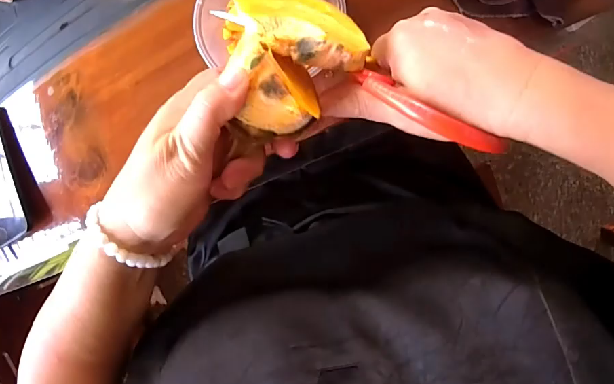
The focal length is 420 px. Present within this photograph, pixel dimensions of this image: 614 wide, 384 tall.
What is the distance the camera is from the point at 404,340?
20.6cm

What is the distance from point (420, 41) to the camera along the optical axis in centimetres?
22.1

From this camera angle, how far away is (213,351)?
0.751 ft

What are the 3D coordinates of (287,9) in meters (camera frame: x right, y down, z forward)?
(-0.011, -0.110, 0.236)

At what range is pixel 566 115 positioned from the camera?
182mm

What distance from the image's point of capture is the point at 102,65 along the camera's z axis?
0.367 metres

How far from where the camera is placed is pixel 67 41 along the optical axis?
38.0 centimetres

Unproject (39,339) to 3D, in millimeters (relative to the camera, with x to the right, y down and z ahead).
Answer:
(-192, 113, 247)

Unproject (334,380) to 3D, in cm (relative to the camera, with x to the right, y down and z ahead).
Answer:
(1.5, 9.3, 19.1)

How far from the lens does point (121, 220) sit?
21.7 centimetres

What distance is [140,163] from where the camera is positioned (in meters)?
0.215

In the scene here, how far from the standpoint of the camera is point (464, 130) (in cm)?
20.9
